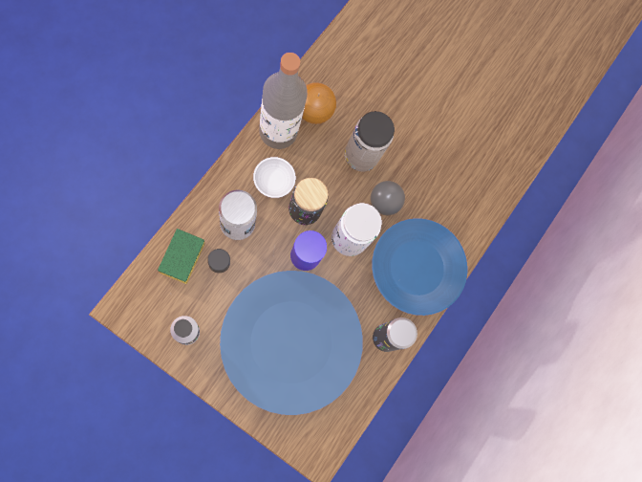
depth of the cylinder located at (219, 260) ... 1.3 m.
depth at the bottle located at (184, 330) ... 1.2 m.
the can located at (237, 214) camera distance ... 1.2 m.
depth to the jar located at (356, 230) ... 1.2 m.
distance from camera to the surface at (263, 460) ... 1.8 m.
distance from camera to the surface at (374, 280) ... 1.3 m.
viewer distance to the surface at (111, 50) ... 2.0 m.
lens-to-surface at (460, 303) distance ... 2.0 m.
